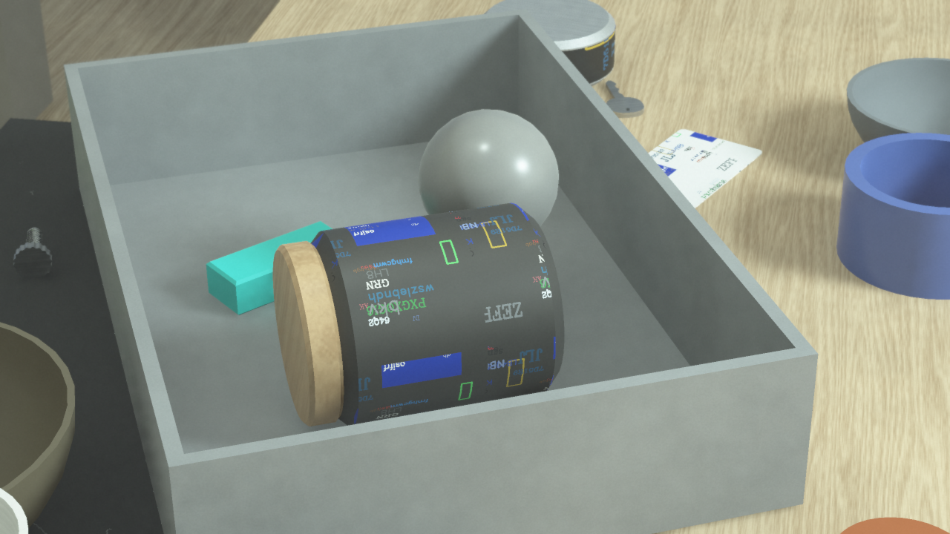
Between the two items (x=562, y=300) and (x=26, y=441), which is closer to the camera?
(x=26, y=441)

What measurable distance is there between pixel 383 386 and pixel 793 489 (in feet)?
0.581

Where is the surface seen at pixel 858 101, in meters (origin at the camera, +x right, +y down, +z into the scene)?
(0.219, -0.094, 1.066)

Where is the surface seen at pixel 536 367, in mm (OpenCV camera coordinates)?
(27, 43, 805)

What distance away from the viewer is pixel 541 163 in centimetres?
86.6

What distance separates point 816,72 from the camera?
117.0 centimetres

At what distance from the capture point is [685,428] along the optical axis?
0.744m

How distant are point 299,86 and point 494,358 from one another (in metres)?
0.298

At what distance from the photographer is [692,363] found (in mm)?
866

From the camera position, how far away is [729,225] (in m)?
0.998

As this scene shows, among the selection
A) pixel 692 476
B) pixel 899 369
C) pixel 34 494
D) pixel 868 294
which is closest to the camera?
pixel 34 494

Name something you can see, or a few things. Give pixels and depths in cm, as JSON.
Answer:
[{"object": "key", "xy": [623, 103], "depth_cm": 112.4}, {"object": "card", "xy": [701, 162], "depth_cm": 106.0}]

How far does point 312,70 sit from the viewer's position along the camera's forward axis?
103.4cm

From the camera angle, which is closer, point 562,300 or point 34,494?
point 34,494

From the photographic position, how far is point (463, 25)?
1047 millimetres

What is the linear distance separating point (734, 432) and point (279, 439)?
7.34 inches

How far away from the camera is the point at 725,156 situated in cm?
106.8

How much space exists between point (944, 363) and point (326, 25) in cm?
52.6
